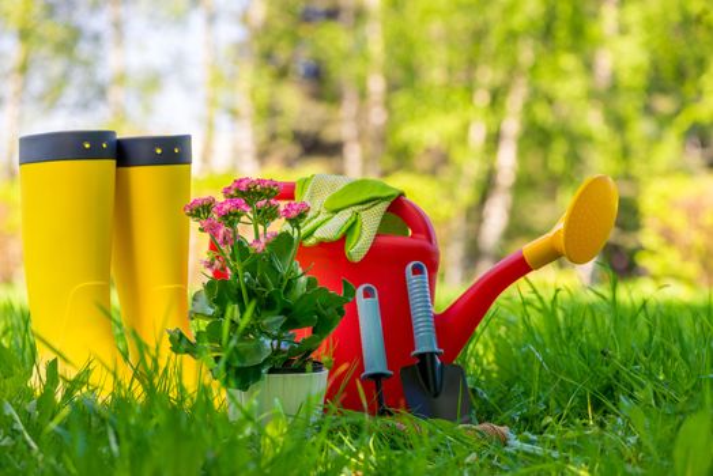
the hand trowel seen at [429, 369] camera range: 1.88 m.
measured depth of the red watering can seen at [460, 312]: 1.97 m.
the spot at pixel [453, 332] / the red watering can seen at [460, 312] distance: 0.03 m.
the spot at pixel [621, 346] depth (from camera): 1.98 m.
